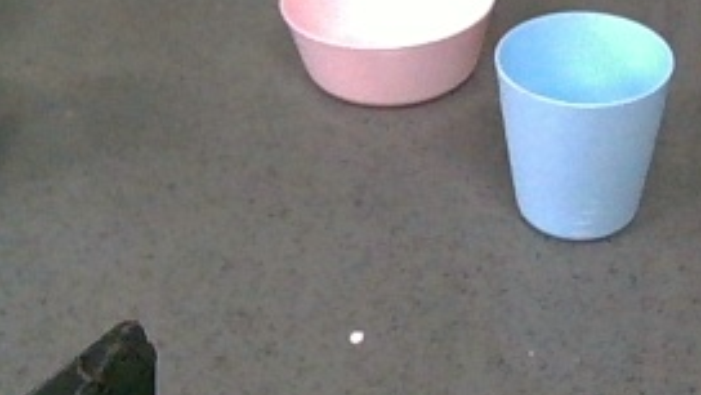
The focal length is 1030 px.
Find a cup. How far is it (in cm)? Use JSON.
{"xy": [583, 76], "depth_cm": 48.5}
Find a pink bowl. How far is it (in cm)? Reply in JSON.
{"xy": [390, 19], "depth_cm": 63.0}
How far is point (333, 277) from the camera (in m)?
0.450
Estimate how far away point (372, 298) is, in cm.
43.9
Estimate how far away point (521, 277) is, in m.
0.450
